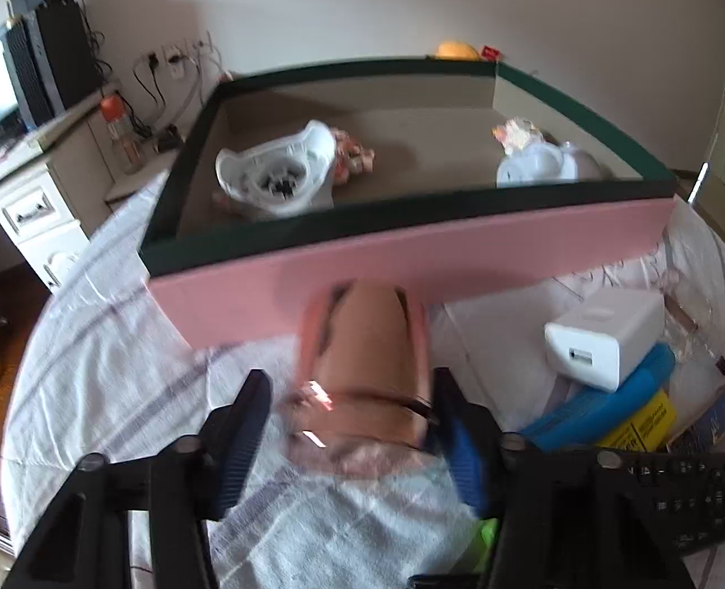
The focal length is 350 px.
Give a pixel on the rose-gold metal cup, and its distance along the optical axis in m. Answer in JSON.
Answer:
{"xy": [363, 361], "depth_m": 0.097}

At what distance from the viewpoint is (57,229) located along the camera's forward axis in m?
0.64

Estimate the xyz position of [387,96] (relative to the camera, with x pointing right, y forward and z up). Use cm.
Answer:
(2.5, 28.4, 18.5)

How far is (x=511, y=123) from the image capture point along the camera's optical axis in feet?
0.72

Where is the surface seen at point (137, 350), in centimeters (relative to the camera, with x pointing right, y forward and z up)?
(-10.4, 13.4, -2.7)

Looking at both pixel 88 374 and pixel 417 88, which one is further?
pixel 417 88

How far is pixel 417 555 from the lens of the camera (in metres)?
0.08

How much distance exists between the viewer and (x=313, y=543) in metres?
0.09

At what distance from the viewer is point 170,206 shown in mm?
126

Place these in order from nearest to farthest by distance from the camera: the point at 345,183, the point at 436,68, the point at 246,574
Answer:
the point at 246,574 < the point at 345,183 < the point at 436,68

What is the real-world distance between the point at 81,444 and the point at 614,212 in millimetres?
266

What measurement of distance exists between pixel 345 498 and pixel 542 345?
0.332 feet

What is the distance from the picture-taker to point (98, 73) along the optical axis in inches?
27.87

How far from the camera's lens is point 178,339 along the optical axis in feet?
0.46

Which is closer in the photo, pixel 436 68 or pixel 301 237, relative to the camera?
pixel 301 237

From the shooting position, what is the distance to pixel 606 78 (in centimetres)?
113.3

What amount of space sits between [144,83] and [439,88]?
1119 mm

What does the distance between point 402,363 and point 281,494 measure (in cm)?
6.0
